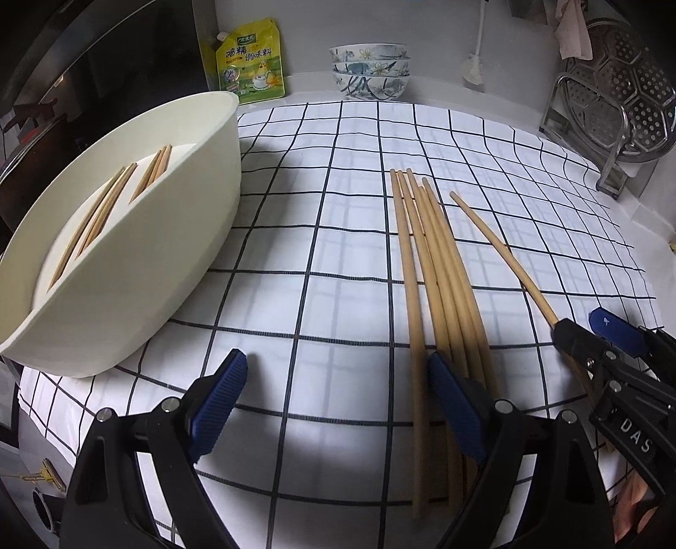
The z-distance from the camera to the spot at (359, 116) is eleven inches.
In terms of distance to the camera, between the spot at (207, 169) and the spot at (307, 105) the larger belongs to the spot at (307, 105).
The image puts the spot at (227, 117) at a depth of four inches.
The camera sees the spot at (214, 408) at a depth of three inches.
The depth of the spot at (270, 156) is nine inches.
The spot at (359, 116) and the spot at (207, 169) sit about ten inches from each other.
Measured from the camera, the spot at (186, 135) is nine inches away.
